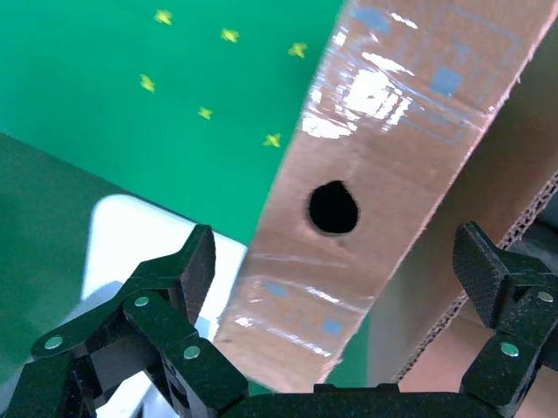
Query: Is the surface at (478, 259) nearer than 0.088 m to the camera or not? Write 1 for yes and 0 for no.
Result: 0
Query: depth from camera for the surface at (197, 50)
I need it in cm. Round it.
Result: 34 cm
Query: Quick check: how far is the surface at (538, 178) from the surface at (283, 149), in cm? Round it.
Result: 24 cm
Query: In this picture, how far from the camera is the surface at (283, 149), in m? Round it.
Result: 0.36 m
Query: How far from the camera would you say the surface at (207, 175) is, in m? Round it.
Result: 0.40 m
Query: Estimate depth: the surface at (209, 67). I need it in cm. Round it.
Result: 34 cm
